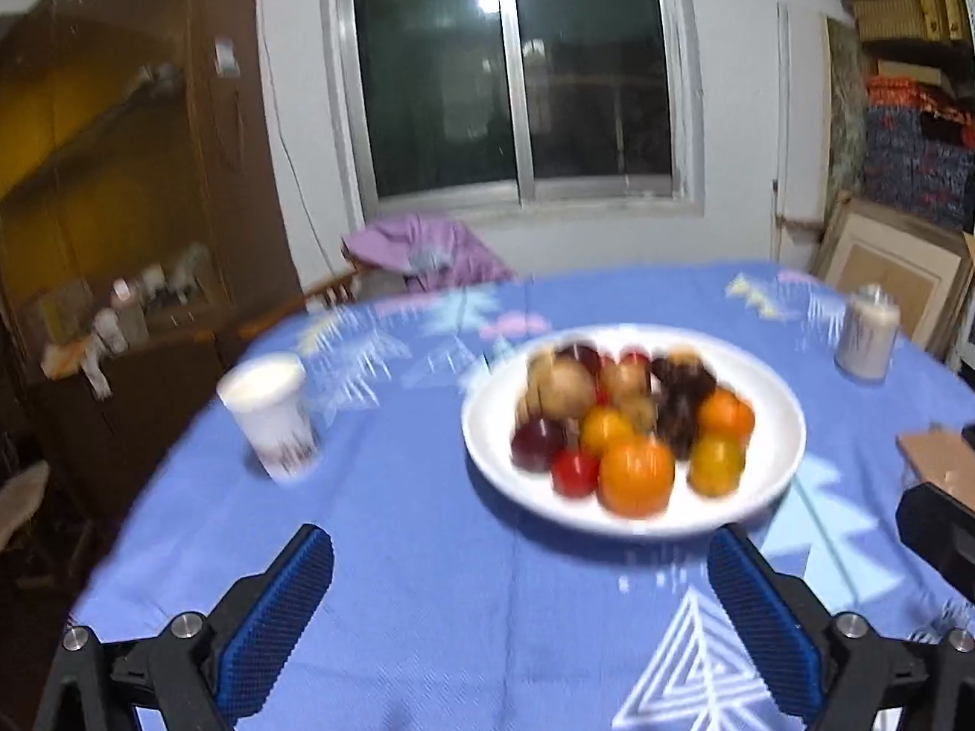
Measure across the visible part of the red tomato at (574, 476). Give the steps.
True size ≈ 3.2 cm
Endpoints: (574, 449), (574, 499)
Size in the image = 499 − 449 = 50 px
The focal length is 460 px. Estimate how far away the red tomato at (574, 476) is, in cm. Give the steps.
Distance = focal length × true size ÷ size in the image = 460 × 3.2 ÷ 50 = 29.4 cm
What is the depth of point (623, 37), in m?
1.152
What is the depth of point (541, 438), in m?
0.305
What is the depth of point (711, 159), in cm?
126.8
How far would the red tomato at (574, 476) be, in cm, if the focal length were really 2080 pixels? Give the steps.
Distance = focal length × true size ÷ size in the image = 2080 × 3.2 ÷ 50 = 133.1 cm
